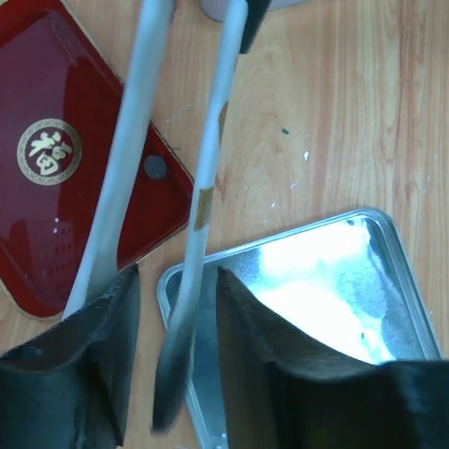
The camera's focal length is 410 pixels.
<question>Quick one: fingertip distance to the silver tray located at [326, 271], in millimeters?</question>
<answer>195</answer>
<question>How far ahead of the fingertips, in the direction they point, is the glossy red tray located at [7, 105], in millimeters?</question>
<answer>215</answer>
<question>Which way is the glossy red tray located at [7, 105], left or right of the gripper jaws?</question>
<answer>left</answer>
